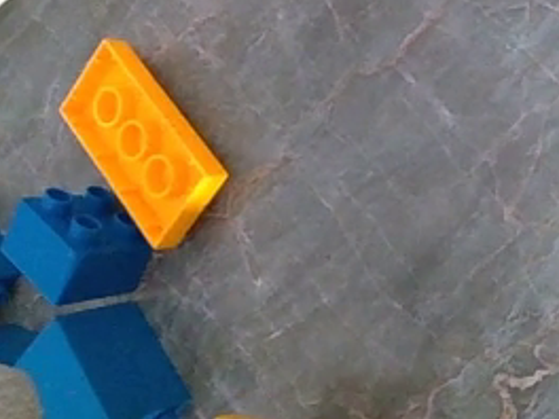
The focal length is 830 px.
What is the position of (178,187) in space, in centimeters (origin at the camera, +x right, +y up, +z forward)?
(-3.0, 0.7, 26.0)

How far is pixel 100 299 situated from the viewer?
296 mm

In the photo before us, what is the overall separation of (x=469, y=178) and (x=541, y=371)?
0.164ft

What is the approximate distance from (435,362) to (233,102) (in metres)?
0.099

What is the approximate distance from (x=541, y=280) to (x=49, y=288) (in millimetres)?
147

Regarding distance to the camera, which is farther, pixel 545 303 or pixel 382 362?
pixel 382 362

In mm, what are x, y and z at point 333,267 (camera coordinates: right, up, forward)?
(16, -16, 237)

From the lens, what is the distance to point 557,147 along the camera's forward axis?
19.4 centimetres

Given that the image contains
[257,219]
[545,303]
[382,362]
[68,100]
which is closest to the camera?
[545,303]

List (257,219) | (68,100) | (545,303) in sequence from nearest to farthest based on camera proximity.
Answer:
1. (545,303)
2. (257,219)
3. (68,100)

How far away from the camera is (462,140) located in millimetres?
210

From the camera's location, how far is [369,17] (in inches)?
8.89

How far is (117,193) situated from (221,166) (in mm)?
37

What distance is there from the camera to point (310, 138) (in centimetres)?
24.1

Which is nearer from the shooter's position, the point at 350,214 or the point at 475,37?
the point at 475,37

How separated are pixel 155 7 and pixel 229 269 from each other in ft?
0.297

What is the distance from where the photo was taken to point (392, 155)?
0.223 metres

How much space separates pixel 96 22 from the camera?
11.62 inches

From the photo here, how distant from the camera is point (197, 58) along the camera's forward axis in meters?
0.266

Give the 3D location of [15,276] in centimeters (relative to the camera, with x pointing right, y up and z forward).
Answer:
(-9.5, -2.3, 32.3)

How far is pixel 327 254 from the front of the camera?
0.239 meters

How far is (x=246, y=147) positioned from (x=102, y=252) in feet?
0.178

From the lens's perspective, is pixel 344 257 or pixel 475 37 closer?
pixel 475 37
